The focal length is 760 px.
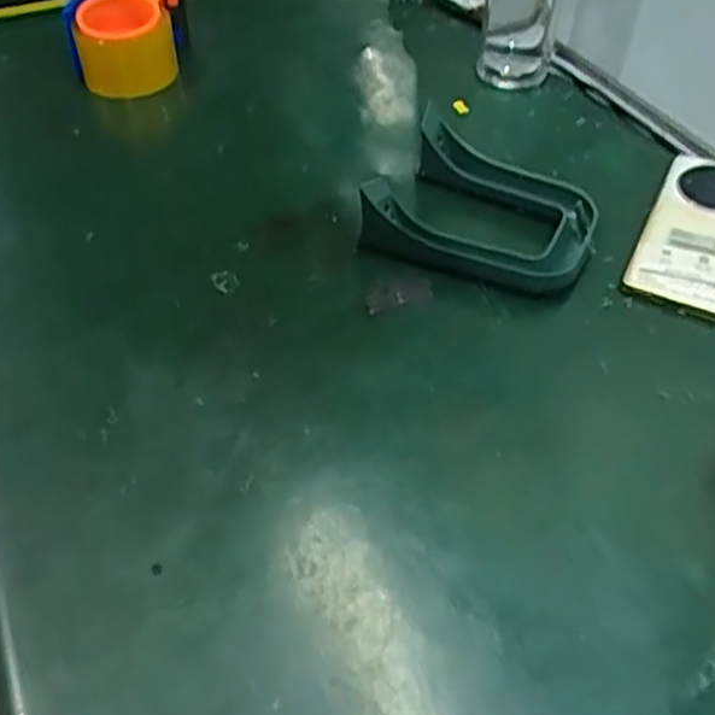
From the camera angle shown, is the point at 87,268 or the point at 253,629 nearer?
the point at 253,629

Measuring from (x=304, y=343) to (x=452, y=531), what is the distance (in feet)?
0.54

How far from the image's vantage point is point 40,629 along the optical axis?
0.39 meters

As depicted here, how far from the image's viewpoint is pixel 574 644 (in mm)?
403

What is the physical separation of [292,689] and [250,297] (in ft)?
0.90

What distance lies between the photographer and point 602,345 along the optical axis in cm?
53.7

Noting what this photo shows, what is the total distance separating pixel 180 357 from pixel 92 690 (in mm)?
213

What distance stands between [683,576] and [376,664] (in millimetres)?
170

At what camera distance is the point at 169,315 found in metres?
0.53

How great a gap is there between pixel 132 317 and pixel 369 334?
17.1 cm

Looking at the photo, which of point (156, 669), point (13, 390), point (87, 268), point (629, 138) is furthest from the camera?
point (629, 138)

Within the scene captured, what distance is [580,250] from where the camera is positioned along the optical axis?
569 mm

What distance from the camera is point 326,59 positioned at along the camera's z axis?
0.80 metres

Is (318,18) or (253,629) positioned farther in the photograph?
(318,18)

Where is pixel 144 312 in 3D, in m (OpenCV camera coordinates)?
(-0.155, -0.033, 0.538)

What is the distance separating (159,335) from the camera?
1.708ft

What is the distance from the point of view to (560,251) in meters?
0.57

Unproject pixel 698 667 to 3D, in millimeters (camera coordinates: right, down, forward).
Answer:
(166, 151, 396)

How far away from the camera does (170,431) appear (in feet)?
1.55

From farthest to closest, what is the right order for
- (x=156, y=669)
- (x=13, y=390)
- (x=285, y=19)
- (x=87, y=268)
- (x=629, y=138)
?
1. (x=285, y=19)
2. (x=629, y=138)
3. (x=87, y=268)
4. (x=13, y=390)
5. (x=156, y=669)

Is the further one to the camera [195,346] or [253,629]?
[195,346]

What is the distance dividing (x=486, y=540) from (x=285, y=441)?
131 mm

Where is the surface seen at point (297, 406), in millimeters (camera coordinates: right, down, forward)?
(-39, 31, 487)
